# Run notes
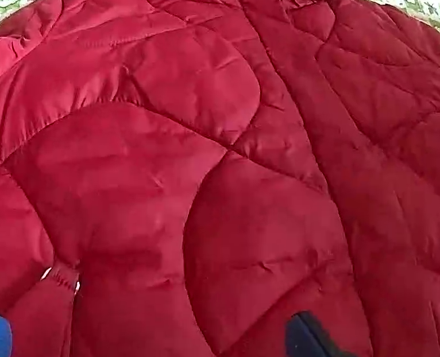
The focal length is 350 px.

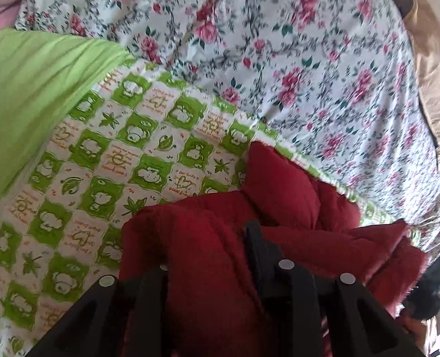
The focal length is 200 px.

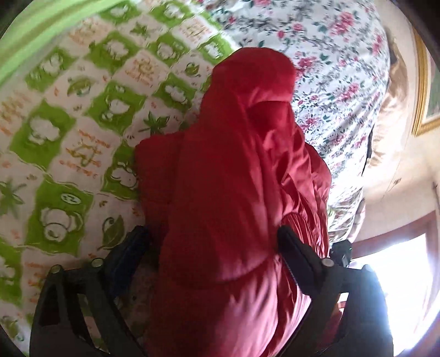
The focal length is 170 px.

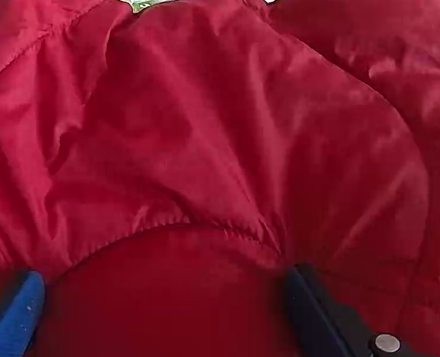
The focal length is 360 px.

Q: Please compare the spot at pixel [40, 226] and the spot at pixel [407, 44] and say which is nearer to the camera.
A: The spot at pixel [40, 226].
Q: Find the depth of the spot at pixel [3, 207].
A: 9.4 centimetres.
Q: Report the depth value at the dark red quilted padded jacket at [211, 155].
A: 11.1 centimetres.
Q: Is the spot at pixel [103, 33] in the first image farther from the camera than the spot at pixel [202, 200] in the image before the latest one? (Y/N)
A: Y.
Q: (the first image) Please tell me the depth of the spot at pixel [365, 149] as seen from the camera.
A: 21.5 centimetres.
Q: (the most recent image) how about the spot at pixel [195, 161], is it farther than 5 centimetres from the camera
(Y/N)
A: Y.
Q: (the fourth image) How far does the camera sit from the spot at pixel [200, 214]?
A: 10.4 centimetres.
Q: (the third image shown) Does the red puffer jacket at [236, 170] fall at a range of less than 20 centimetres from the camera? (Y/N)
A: Y.
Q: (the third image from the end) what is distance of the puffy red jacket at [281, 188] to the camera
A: 24.6 centimetres.
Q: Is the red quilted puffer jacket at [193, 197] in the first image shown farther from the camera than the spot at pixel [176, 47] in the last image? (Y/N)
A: Y.
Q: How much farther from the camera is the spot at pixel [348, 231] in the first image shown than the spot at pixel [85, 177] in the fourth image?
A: 7.0 centimetres.
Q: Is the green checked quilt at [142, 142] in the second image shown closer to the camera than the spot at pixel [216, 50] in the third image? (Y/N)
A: N.
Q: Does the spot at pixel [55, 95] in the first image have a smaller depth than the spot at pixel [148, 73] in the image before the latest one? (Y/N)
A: N.
